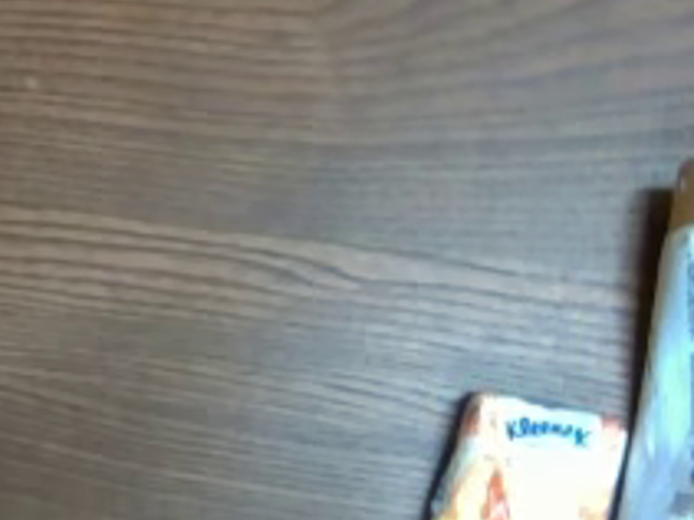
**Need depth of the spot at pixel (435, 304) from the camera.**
43.8 centimeters, roughly.

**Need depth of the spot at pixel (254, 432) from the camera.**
42.4 centimeters, roughly.

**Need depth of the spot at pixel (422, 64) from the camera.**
45.6 centimeters, roughly.

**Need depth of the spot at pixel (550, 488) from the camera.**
40.1 centimeters, roughly.

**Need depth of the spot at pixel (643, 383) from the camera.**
43.5 centimeters, roughly.

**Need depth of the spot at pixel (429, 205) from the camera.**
44.5 centimeters, roughly.

